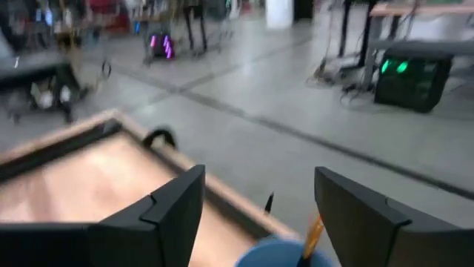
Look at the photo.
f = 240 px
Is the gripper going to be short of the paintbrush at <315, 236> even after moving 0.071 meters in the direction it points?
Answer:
no
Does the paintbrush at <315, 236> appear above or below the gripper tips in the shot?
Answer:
In the shot, the paintbrush at <315, 236> is below the gripper tips.
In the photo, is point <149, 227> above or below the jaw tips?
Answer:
Point <149, 227> appears below the jaw tips in the photo.
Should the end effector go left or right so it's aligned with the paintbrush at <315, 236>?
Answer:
I'm going with right.
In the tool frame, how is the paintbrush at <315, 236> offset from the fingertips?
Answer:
It's 0.050 meters to the right, 0.084 meters down and 0.051 meters forward.
